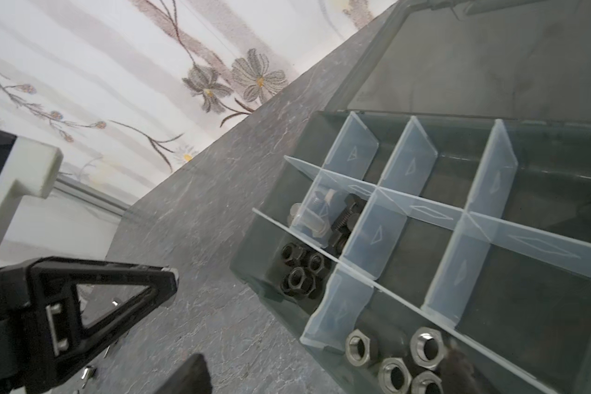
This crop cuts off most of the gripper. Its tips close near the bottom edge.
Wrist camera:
| the silver nuts at (394, 376) left-right relation to gripper | right |
| gripper advance to level with the silver nuts at (394, 376) (inches) | 3.3 |
